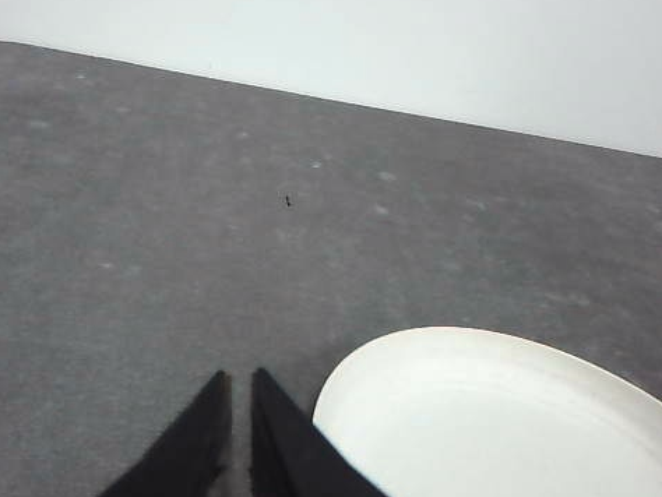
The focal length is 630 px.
horizontal and vertical gripper correction for the white plate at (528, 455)	right 5.2 in; down 5.1 in
end effector advance needed to reach the white plate	5.5 in
